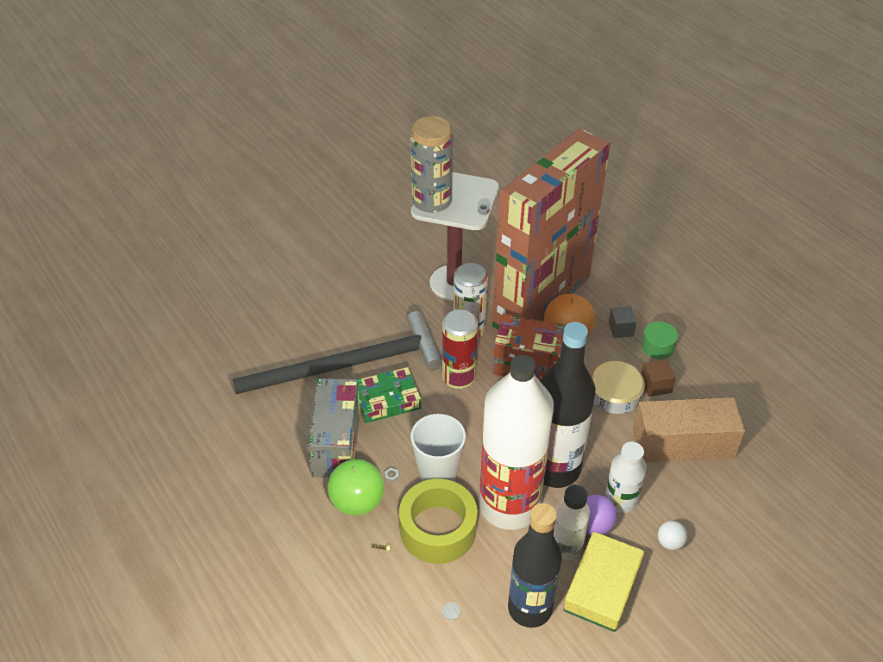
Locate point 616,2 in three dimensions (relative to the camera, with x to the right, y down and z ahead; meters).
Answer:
(0.408, -0.765, 2.405)

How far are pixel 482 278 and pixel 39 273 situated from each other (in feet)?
2.588

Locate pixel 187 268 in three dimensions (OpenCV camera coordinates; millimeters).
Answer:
(-445, -110, 1811)

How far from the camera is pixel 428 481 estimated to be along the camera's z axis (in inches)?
57.44

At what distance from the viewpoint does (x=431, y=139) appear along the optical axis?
150.8cm

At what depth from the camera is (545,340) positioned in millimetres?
1599

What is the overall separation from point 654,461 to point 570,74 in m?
1.001

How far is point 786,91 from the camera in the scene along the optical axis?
2.170m

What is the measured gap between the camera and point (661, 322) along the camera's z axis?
1.684 m

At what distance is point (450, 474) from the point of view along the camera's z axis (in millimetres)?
1478

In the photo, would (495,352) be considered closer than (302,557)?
No

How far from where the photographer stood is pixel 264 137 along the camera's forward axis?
206.0cm

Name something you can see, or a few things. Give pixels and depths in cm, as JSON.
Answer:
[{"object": "box", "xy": [333, 425], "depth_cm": 148.4}]

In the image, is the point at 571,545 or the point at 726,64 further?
the point at 726,64

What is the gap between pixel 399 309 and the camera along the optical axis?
174.6 centimetres

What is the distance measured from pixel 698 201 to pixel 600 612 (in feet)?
2.933

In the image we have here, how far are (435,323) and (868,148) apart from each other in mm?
975

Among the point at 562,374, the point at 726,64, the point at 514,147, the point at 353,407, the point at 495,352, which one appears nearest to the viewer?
the point at 562,374
